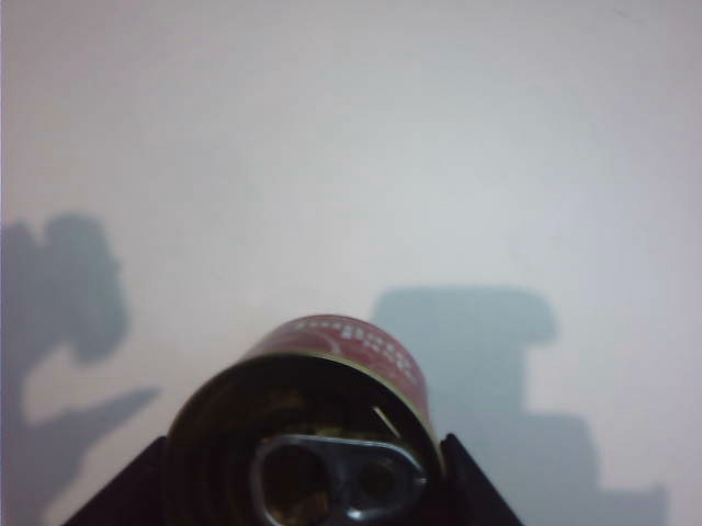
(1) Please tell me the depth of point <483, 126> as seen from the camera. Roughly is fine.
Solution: 28cm
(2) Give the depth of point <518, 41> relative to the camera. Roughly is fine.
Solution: 29cm
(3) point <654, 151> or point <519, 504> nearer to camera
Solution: point <519, 504>
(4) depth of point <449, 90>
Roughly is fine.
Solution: 29cm
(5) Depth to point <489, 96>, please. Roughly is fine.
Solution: 28cm
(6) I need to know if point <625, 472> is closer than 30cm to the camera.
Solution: yes
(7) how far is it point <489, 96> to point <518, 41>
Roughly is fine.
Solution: 4cm
